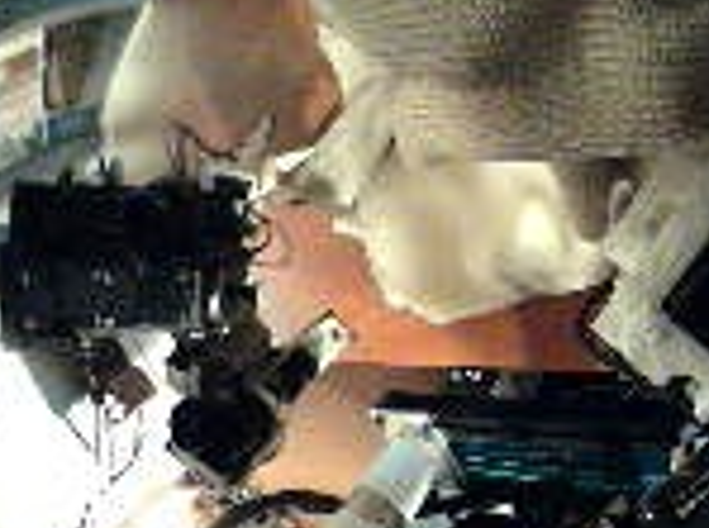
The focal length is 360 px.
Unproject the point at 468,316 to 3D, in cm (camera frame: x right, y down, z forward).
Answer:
(9.8, 4.5, 30.2)

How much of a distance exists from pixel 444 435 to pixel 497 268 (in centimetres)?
35.8

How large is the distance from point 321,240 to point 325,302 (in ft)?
0.265

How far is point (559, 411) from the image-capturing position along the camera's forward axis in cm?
35.9

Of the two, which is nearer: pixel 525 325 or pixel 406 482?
pixel 525 325

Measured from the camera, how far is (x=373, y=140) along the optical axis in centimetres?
27.7

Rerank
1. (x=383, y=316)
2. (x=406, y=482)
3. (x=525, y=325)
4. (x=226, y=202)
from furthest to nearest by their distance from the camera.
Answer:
(x=406, y=482) → (x=383, y=316) → (x=525, y=325) → (x=226, y=202)

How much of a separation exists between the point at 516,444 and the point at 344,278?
0.310m

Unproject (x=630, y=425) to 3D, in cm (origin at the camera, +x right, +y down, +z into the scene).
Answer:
(28.7, 17.4, 28.1)

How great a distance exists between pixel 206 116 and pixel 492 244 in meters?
0.417

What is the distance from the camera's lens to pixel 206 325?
0.204 metres

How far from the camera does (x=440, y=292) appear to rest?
11.14 inches

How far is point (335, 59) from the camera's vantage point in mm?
284

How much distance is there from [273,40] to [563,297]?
1.180ft

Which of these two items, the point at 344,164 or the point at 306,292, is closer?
the point at 344,164

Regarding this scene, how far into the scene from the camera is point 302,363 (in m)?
0.238

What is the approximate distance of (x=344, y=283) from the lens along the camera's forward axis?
0.403 m

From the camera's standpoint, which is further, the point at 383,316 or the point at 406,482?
the point at 406,482

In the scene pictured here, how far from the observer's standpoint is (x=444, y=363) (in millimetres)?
353

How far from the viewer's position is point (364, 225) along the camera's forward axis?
0.312 meters

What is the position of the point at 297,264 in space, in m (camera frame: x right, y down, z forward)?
(-0.069, -0.001, 0.450)

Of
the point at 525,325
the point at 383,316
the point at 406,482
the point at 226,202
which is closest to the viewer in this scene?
the point at 226,202

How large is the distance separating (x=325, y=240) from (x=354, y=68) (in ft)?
0.582
